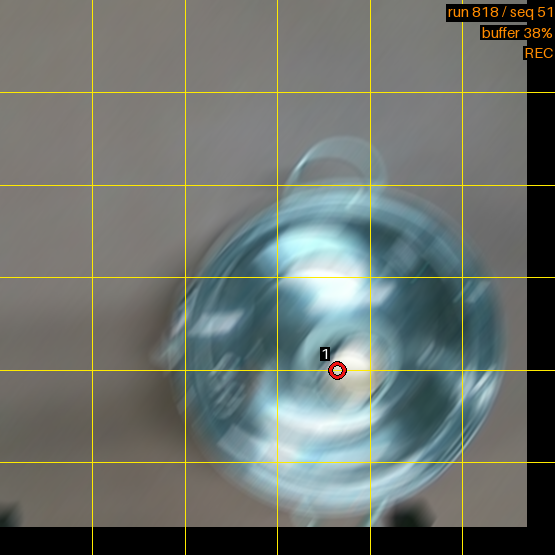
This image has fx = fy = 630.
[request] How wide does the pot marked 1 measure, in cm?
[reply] 23.8 centimeters
